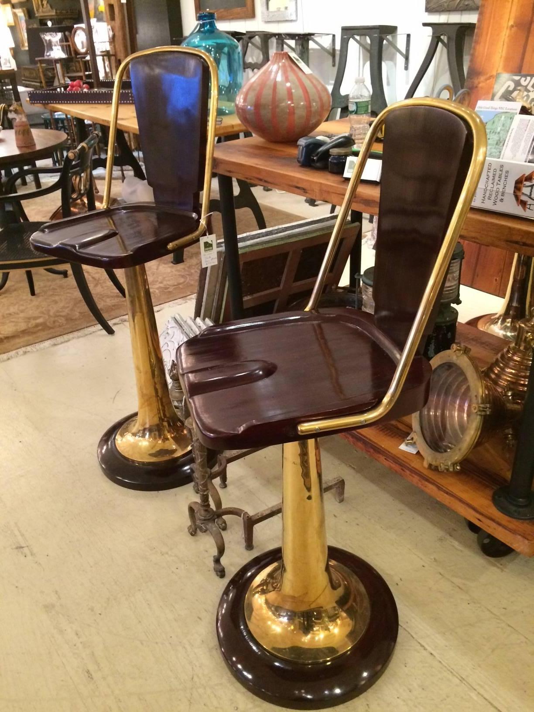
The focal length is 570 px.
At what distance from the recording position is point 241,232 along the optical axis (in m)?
3.86

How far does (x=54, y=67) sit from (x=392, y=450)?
678 centimetres

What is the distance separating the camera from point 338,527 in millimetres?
1600

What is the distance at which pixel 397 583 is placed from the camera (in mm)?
1423

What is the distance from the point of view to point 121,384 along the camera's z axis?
232cm

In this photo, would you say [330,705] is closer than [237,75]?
Yes

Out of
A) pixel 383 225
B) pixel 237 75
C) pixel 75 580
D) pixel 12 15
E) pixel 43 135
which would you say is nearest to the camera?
pixel 383 225

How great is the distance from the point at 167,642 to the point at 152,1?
6845 mm

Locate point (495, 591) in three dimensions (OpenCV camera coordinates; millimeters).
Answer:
(555, 571, 1393)

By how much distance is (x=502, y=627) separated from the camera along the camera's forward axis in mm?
1308

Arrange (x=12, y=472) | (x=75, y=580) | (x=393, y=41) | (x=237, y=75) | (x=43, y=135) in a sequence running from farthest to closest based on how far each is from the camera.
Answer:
1. (x=393, y=41)
2. (x=43, y=135)
3. (x=237, y=75)
4. (x=12, y=472)
5. (x=75, y=580)

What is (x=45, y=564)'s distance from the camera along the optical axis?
60.5 inches

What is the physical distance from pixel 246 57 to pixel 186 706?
5.64 meters

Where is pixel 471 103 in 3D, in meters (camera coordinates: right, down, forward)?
(0.75, -0.92, 2.09)

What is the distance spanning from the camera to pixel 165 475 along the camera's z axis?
1787 mm

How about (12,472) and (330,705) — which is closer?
(330,705)

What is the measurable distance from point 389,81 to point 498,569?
414 cm

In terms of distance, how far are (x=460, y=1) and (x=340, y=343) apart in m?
3.63

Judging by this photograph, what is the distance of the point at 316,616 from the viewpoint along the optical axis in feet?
3.97

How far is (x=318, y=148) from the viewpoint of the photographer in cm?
151

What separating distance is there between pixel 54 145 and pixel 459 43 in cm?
263

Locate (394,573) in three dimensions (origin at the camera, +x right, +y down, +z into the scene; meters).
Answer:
(0.32, 0.55, 1.45)

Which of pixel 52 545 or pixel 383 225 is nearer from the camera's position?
pixel 383 225
